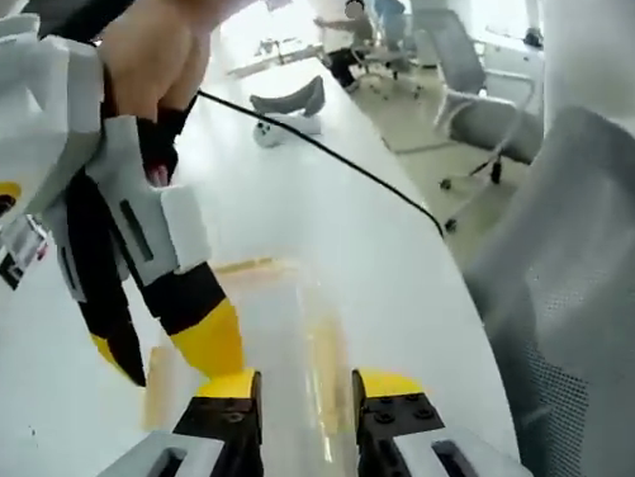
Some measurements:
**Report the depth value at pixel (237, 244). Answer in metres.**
0.31 metres

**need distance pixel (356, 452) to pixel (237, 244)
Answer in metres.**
0.25 metres

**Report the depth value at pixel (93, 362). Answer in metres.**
0.22 metres

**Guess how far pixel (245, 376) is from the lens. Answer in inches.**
4 inches

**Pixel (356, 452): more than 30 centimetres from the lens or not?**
no

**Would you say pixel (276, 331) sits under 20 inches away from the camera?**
yes

